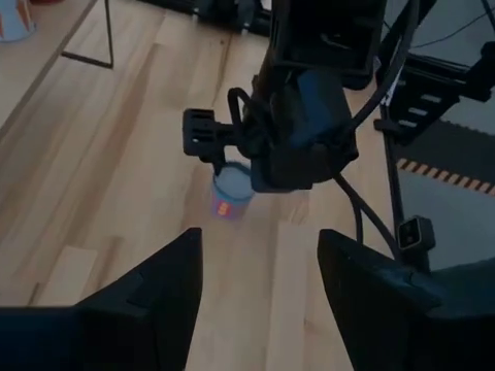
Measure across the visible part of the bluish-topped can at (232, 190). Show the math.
Physical size ≈ 8.1 cm
Edge pixels: (232, 219), (234, 162)
Size in pixels = √((234 − 232)² + (219 − 162)²) = 57 px
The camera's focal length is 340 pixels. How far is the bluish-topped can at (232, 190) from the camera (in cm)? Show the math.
Distance from the camera = focal length × physical size ÷ size in pixels = 340 × 8.1 ÷ 57 = 48.3 cm
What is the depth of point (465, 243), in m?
1.732
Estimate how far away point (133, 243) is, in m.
0.440
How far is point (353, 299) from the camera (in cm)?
8.2
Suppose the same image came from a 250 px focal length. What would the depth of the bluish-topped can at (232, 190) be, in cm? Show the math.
Distance from the camera = focal length × physical size ÷ size in pixels = 250 × 8.1 ÷ 57 = 35.5 cm
